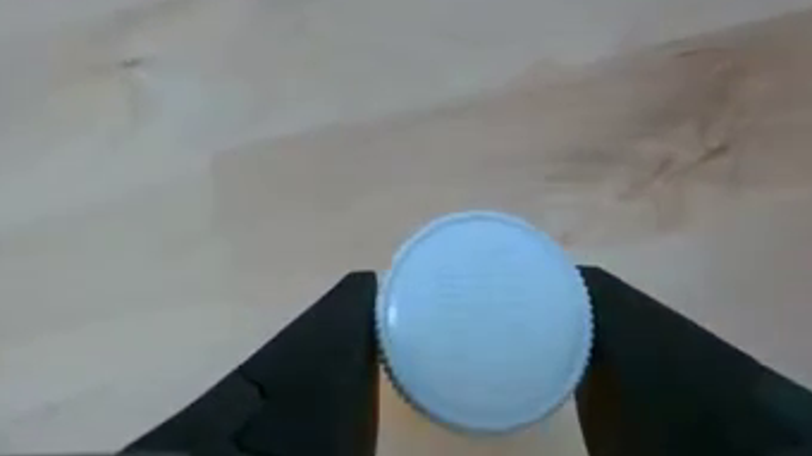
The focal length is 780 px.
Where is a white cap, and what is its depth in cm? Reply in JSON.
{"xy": [483, 311], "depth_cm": 8.7}
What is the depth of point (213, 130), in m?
0.185
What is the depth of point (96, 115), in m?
0.189
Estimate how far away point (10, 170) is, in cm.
18.5
